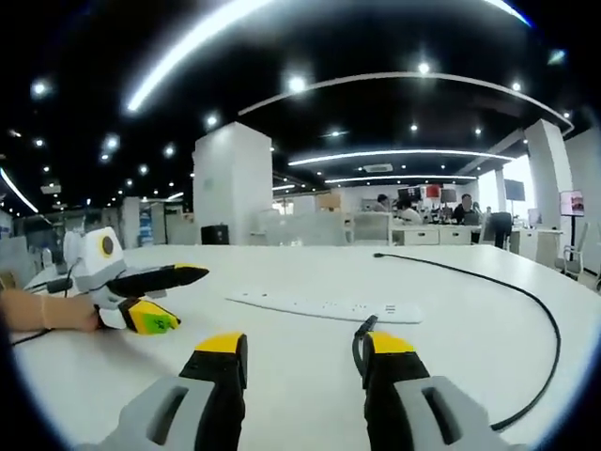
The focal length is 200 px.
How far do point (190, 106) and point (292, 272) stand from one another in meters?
3.436

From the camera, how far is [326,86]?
2.341 meters

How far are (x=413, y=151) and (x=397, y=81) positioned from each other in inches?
104.59

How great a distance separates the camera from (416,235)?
1841 millimetres

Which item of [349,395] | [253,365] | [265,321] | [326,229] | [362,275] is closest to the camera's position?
[349,395]

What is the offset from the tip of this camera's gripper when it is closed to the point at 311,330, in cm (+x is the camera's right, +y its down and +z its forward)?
(-0.2, 5.2, 9.0)

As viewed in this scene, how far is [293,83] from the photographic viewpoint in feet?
6.294

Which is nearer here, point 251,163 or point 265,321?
point 265,321

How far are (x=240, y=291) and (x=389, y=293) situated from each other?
266mm

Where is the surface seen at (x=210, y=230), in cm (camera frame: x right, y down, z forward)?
(-123.6, -11.3, 247.1)

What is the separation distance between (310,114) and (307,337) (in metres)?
3.816

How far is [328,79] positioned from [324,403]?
315.0cm

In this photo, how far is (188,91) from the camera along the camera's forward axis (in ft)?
6.400

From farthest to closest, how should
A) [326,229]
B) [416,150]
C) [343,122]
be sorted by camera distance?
[416,150]
[343,122]
[326,229]

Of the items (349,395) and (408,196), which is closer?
(349,395)

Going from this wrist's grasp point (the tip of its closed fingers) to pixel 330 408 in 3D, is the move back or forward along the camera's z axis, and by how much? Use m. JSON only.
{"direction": "back", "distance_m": 0.026}

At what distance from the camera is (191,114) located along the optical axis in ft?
8.382

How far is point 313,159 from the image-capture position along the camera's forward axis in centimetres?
491.7

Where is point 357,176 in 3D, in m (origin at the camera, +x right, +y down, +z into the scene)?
(1.474, -1.716, 5.113)

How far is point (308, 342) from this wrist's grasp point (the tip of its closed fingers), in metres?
0.084

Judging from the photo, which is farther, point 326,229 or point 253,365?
point 326,229

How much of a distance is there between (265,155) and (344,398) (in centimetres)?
365.7

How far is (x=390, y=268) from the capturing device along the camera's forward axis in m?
0.448

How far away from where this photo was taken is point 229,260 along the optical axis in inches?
26.94

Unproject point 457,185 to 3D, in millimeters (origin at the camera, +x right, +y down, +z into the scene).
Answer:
(4857, -1685, 4714)

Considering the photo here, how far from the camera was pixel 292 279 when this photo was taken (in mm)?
420

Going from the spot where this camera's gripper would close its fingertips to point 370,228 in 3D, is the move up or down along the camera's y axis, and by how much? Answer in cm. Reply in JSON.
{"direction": "up", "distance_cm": 16.2}
